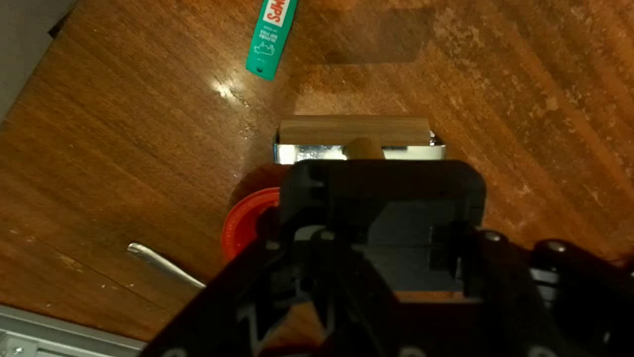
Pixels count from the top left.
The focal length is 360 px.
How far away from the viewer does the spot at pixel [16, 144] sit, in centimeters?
~42.9 centimeters
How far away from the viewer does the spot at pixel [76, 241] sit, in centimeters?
~48.9 centimeters
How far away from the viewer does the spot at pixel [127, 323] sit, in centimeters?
~55.4 centimeters
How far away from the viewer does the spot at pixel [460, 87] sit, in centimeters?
~43.6 centimeters
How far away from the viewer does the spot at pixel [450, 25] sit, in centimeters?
~40.4 centimeters
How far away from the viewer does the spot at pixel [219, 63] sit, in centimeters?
~40.5 centimeters
